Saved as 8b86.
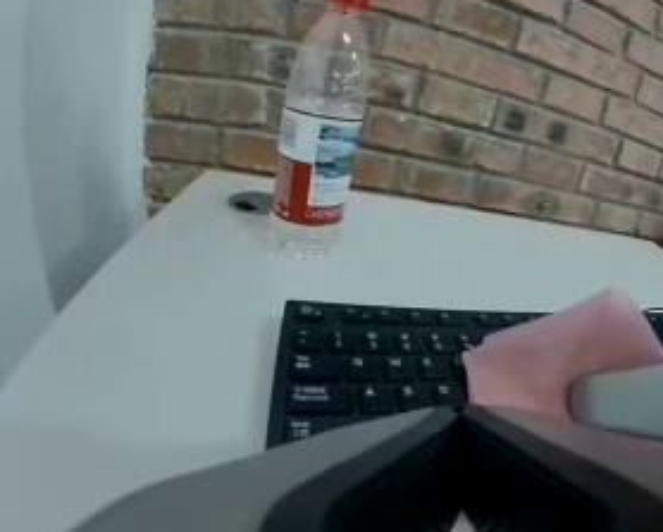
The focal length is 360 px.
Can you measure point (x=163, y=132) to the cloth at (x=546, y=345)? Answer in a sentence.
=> In the real scene, point (x=163, y=132) and the cloth at (x=546, y=345) are separated by 21 in, point to point.
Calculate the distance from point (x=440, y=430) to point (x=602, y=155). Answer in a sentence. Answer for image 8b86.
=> The estimated distance from point (x=602, y=155) to point (x=440, y=430) is 23 in.
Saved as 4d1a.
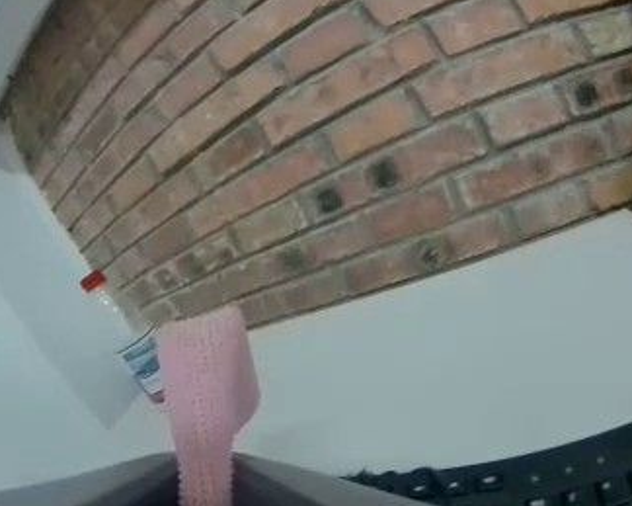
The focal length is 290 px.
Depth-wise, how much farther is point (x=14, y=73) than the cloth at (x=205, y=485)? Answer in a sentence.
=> From the camera, point (x=14, y=73) is more distant than the cloth at (x=205, y=485) by 12 in.
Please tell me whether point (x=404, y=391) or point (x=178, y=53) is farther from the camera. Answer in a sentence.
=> Ranking point (x=404, y=391) and point (x=178, y=53) by depth, the farther comes out as point (x=178, y=53).
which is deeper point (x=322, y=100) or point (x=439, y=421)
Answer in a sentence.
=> Of point (x=322, y=100) and point (x=439, y=421), the more remote from the camera is point (x=322, y=100).
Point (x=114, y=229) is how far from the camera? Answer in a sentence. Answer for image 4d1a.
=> From the lens, point (x=114, y=229) is about 19 in away.
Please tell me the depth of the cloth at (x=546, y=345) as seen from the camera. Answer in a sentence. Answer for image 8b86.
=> The photo places the cloth at (x=546, y=345) at a depth of 6 in.
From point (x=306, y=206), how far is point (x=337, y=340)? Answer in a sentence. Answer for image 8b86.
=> In the real scene, point (x=306, y=206) and point (x=337, y=340) are separated by 5 in, point to point.
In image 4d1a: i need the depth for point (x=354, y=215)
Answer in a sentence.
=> The depth of point (x=354, y=215) is 16 in.
